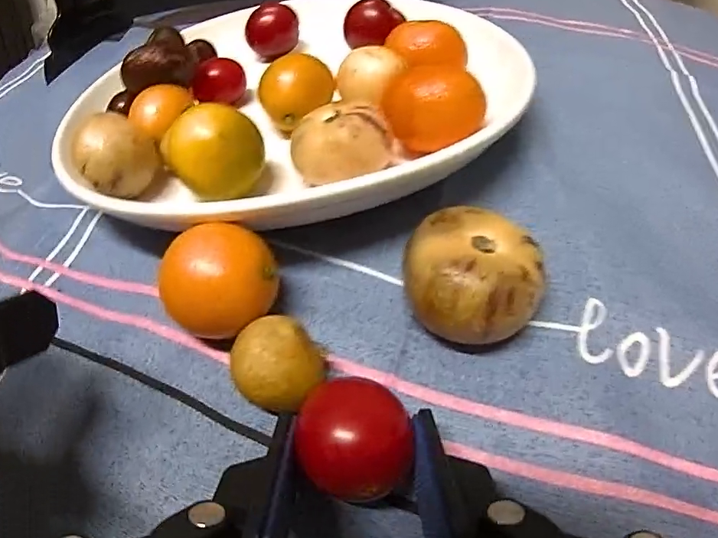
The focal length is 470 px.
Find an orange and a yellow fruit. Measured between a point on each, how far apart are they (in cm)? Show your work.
Orange: pixel (217, 279), depth ≈ 13.4 cm
Yellow fruit: pixel (277, 363), depth ≈ 12.7 cm
Offset in the image plane ≈ 3.0 cm
Depth offset = 13.4 − 12.7 = 0.7 cm
Straight-line distance = √(offset in the image plane² + depth offset²) = √(3.0² + 0.7²) = 3.1 cm
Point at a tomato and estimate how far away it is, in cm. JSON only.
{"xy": [355, 438], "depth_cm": 10.2}
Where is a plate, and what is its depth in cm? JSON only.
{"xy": [510, 113], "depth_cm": 16.8}
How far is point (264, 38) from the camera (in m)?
0.266
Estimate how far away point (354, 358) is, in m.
0.147
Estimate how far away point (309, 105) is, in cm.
20.1
